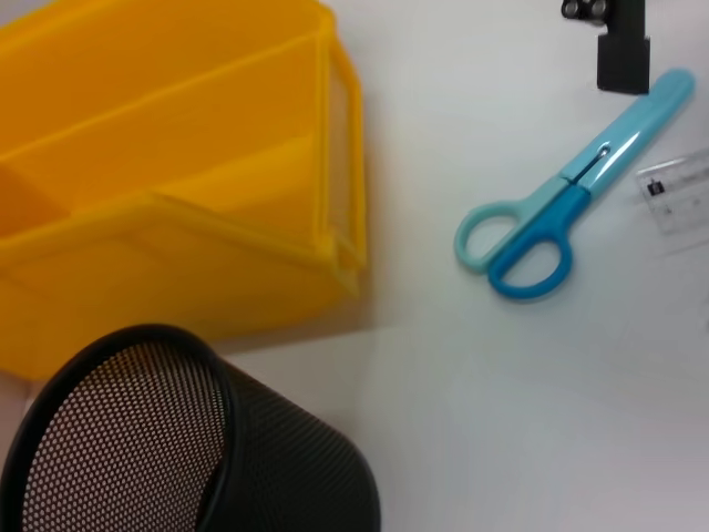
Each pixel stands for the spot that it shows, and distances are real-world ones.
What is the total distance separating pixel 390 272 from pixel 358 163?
0.169 ft

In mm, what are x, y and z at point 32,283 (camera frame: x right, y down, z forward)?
(-121, 6, 263)

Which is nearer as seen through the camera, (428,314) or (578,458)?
(578,458)

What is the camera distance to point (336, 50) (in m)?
0.313

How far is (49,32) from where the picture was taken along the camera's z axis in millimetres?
315

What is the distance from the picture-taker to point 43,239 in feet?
0.766

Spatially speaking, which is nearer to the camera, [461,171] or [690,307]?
[690,307]

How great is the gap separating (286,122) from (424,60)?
0.082 metres

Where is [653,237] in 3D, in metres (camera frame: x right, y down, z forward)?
(0.118, -0.012, 0.262)

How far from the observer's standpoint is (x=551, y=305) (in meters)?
0.267

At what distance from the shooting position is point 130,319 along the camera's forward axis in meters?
0.297

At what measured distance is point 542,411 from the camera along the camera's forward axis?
0.249 meters

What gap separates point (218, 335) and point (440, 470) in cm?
12.5

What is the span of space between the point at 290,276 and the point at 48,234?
8.5cm

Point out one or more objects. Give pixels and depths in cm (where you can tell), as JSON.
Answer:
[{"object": "mesh pen holder", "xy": [167, 443]}, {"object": "yellow trash can", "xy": [167, 167], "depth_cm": 38.9}]

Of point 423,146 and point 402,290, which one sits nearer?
point 402,290

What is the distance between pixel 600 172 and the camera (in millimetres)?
277

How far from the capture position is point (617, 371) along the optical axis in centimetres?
24.4
